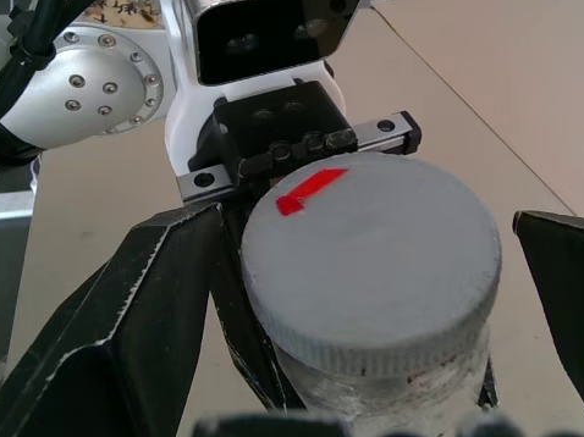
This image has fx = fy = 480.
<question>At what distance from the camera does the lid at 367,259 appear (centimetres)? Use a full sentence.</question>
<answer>In camera coordinates, the lid at 367,259 has a depth of 8.5 centimetres.</answer>
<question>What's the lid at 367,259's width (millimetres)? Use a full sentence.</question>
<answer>The breadth of the lid at 367,259 is about 46 millimetres.</answer>
